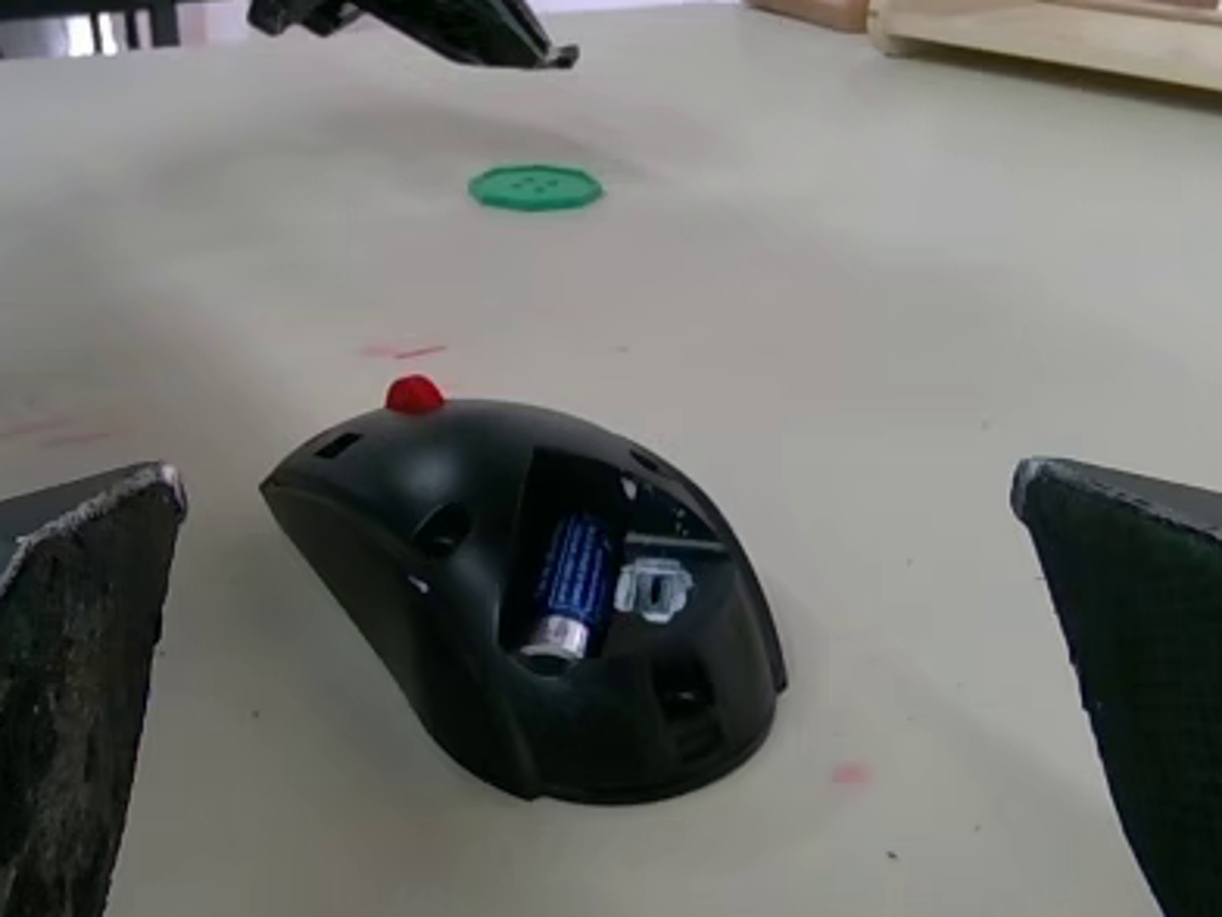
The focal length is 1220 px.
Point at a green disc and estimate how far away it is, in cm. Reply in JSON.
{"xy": [528, 185], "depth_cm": 44.4}
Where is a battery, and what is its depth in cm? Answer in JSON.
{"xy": [578, 581], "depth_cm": 19.1}
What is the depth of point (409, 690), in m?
0.20
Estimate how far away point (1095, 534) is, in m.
0.09
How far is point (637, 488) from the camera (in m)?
0.20
